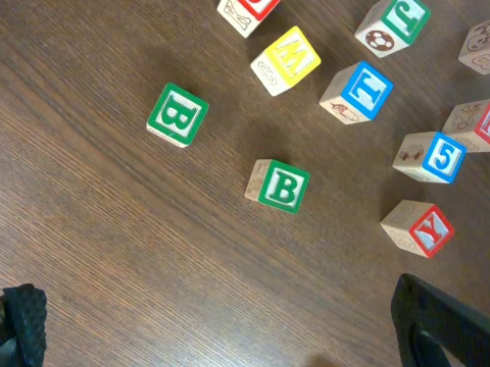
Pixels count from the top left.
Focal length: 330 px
> Any idea how wide the block at pixel (288, 60) is (centimeters)? Leave out the unit.
3.9
> Tell me the distance from the viewpoint to the red-faced cube at pixel (418, 227). Measure in centimeters. Leave out the unit.
24.1
> how far the blue-lettered cube at pixel (429, 158) from the block at pixel (288, 60)
Measure in centimeters. Leave out the unit.
12.7
